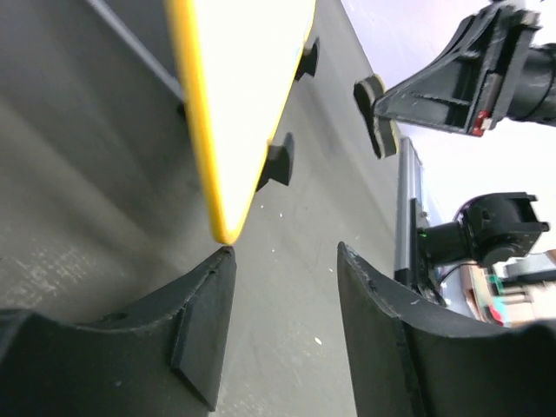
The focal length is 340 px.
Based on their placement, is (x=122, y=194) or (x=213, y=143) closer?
(x=213, y=143)

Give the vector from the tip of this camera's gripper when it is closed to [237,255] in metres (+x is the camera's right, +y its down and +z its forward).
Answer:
(-0.026, 0.007, 0.041)

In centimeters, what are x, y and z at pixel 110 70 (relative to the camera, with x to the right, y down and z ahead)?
(-7.9, -6.4, 15.5)

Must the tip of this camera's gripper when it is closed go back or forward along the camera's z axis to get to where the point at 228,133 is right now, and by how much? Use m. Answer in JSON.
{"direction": "back", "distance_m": 0.034}

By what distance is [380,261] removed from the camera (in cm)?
38.3

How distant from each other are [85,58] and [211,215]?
93 mm

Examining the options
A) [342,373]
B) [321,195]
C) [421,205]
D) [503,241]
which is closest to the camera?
[342,373]

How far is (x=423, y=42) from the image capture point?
0.61 metres

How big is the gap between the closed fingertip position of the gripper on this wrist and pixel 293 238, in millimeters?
95

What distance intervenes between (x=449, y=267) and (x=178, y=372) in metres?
0.54

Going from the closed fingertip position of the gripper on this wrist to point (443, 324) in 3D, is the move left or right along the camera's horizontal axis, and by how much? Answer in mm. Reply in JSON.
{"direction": "right", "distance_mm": 33}

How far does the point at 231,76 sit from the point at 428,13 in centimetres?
62.5

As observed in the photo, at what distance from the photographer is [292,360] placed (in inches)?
8.02

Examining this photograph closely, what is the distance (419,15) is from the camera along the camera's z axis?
0.59m

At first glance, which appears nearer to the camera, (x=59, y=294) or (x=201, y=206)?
(x=59, y=294)

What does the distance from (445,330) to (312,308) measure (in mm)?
181

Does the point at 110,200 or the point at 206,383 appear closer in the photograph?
the point at 206,383

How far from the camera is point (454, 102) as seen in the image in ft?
0.95

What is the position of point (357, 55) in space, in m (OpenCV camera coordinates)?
(0.130, -0.268, 0.587)

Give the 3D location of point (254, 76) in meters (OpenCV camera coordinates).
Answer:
(-0.012, -0.056, 0.143)

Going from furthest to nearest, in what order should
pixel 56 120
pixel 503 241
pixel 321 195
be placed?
pixel 503 241, pixel 321 195, pixel 56 120

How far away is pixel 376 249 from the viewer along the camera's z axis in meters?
0.39

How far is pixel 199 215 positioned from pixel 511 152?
74.5 cm

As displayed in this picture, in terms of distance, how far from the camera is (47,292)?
109 millimetres

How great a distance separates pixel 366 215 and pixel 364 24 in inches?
16.60

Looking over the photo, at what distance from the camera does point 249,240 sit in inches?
7.97

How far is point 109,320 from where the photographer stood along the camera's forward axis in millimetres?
74
